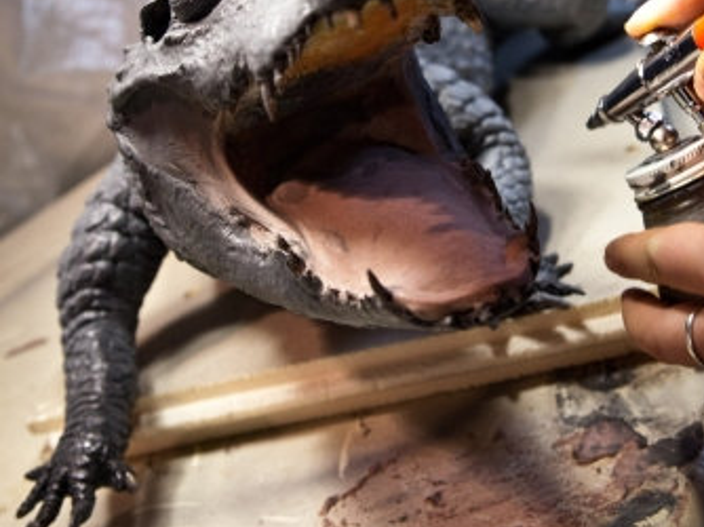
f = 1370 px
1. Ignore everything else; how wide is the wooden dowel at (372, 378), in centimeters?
2.9 cm
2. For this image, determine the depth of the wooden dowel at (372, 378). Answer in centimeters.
71.0 cm
